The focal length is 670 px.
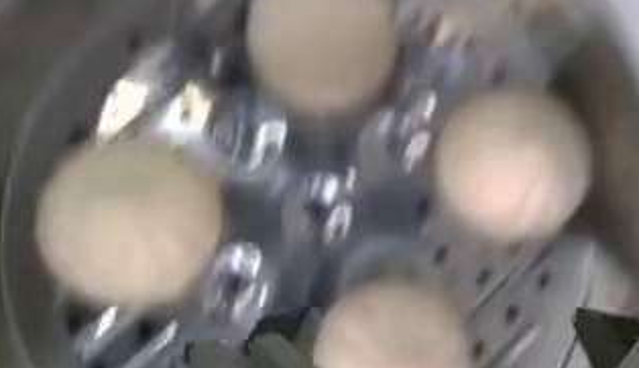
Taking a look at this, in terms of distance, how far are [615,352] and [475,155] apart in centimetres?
13.7

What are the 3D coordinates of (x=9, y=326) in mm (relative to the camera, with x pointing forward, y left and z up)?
(308, 131, -61)

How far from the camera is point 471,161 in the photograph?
303 mm

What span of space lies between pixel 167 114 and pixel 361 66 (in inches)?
3.88

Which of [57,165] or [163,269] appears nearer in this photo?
[163,269]

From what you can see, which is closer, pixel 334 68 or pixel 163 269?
pixel 163 269

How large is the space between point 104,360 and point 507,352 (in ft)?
0.602

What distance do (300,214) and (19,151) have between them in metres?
0.130

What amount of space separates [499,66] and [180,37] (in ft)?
0.545

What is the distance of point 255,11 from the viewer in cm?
32.8

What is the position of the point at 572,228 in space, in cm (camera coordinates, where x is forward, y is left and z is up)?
(30.5, -12.1, -2.1)

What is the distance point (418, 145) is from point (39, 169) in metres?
0.180

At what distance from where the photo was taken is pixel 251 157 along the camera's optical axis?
33.6 centimetres

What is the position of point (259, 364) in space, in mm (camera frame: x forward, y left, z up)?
(172, 14, -45)

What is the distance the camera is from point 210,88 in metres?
0.344

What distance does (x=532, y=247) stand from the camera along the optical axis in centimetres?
32.4

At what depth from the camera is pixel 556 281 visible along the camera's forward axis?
32.0cm

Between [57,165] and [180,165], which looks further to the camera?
[57,165]

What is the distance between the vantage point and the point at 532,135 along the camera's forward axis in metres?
0.286

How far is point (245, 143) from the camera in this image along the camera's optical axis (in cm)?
33.7

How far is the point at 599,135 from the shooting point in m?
0.291
